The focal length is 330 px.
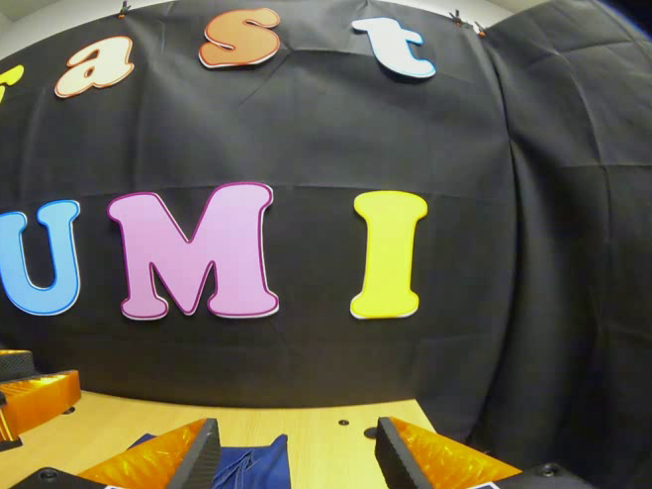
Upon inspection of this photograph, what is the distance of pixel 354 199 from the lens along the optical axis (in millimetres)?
685

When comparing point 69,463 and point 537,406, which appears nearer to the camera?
point 69,463

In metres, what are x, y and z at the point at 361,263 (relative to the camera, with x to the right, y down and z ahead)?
(0.078, 0.046, 0.681)

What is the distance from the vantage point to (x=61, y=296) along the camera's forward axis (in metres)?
0.58

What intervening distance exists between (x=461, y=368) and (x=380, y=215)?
0.49 meters

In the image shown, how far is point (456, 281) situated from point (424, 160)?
1.084ft

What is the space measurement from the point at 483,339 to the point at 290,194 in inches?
24.64

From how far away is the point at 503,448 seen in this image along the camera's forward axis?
0.60 meters

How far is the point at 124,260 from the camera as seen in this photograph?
613 millimetres

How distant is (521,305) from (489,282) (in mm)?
121

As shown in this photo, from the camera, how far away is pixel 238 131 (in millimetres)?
655

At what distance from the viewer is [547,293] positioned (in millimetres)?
646

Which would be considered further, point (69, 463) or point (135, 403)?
point (135, 403)

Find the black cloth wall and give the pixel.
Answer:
[266,356]

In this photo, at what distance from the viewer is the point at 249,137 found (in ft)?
2.16

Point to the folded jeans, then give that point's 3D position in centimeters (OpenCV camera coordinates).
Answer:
(252, 483), at (-11.4, 46.3, 38.6)

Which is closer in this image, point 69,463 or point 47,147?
point 69,463

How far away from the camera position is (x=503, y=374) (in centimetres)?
69.8

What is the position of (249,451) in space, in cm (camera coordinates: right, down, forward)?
(-14.9, 48.9, 51.4)
